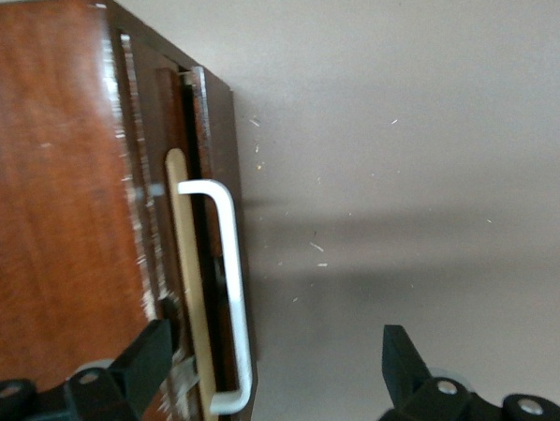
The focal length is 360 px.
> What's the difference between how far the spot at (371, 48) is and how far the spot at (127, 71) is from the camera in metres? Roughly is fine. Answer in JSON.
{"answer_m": 0.18}
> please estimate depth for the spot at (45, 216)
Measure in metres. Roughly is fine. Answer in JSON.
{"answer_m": 0.18}
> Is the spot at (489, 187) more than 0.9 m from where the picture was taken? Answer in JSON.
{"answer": false}
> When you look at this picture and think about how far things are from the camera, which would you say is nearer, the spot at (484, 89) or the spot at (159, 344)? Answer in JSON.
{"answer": "spot at (159, 344)"}
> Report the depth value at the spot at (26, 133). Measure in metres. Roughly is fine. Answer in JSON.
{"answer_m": 0.18}
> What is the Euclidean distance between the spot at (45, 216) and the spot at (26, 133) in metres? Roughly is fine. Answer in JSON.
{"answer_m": 0.04}
